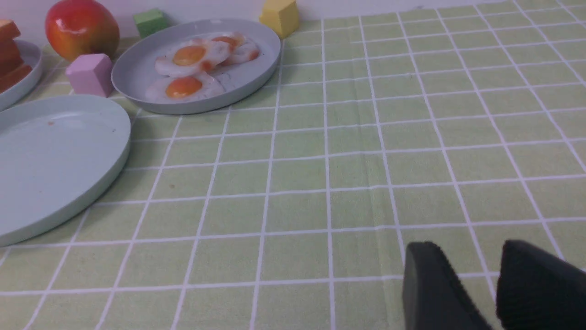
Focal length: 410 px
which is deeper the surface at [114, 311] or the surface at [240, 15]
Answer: The surface at [240, 15]
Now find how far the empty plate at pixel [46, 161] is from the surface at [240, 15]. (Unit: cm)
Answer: 29.3 centimetres
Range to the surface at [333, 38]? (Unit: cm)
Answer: 50.1 centimetres
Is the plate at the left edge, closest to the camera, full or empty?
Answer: Empty
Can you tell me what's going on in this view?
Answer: A pale tiled surface fills most of the view, with a few round plates gathered toward the top left, one of them holding what look like fried eggs. Around them are a red and yellow apple-like fruit and small pink, green and yellow blocks. The dark tips of a gripper show at the bottom right.
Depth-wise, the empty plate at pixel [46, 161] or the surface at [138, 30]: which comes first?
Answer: The empty plate at pixel [46, 161]
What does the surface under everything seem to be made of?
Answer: Tile
